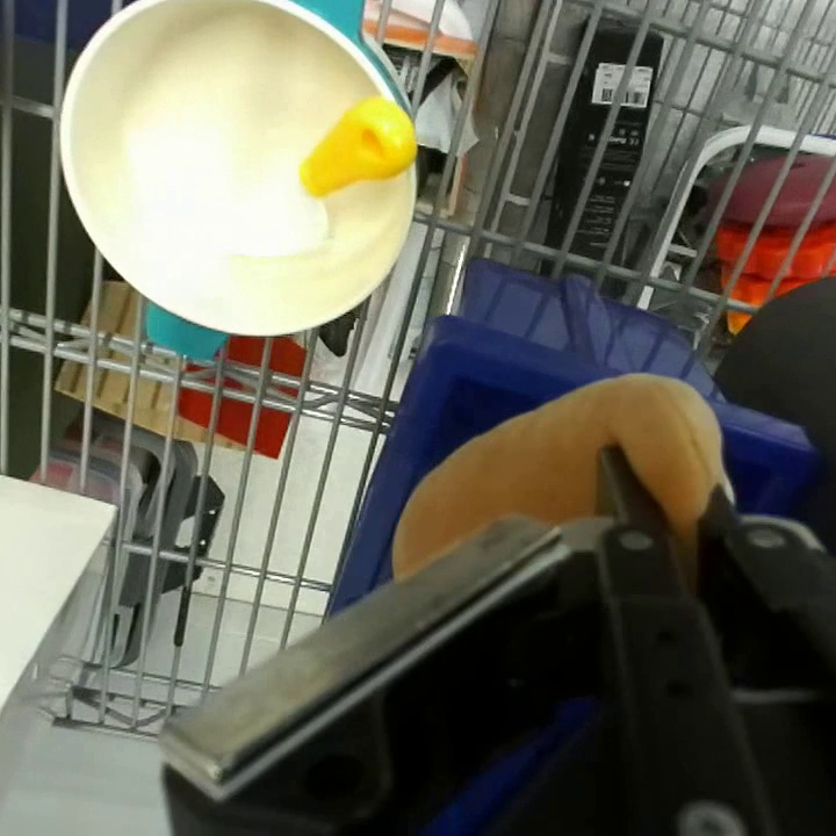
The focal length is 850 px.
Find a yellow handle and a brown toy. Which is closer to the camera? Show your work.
Yellow handle: pixel (368, 146), depth ≈ 28.5 cm
Brown toy: pixel (518, 474), depth ≈ 17.8 cm
Depths: 17.8 < 28.5
Closer: brown toy
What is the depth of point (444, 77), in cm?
69.2
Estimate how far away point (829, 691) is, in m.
0.09
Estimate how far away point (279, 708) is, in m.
0.09
